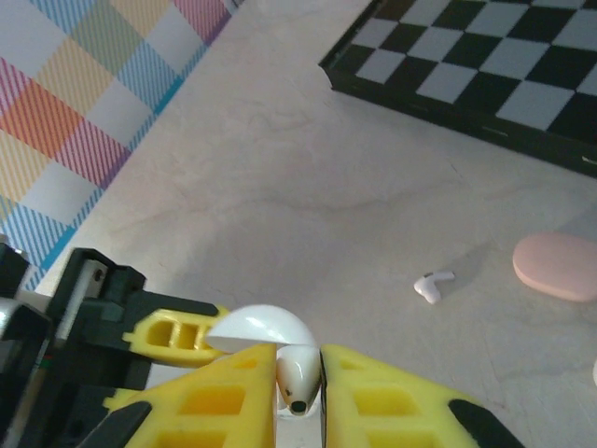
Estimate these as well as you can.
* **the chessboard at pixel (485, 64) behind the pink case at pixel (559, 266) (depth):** 80 mm
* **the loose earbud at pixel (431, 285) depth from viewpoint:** 296 mm
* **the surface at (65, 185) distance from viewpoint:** 627 mm
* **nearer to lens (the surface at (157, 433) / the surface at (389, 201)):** the surface at (157, 433)
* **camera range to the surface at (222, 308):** 167 mm
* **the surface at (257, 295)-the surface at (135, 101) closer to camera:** the surface at (257, 295)
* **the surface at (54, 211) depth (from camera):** 629 mm
